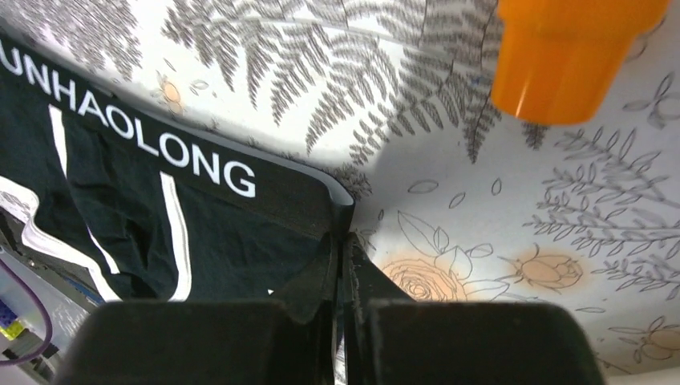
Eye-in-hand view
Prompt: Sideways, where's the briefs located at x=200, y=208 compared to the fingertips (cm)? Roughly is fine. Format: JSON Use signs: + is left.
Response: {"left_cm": 8}

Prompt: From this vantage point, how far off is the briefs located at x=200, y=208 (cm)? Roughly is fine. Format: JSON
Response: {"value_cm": 19}

